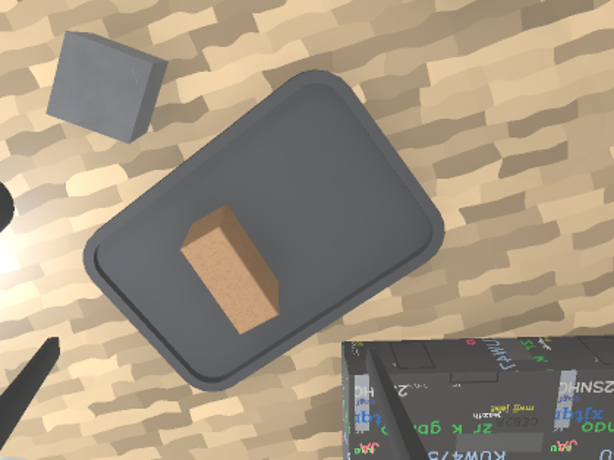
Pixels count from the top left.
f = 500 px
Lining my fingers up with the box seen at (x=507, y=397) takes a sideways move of 18.2 cm right.
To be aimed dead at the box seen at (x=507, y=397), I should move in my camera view down.
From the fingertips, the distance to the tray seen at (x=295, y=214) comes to 22.7 cm.
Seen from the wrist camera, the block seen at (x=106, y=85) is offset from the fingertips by 7.8 cm left.
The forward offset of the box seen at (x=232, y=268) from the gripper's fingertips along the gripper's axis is 17.3 cm.
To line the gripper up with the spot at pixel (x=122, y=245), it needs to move 8.8 cm left.
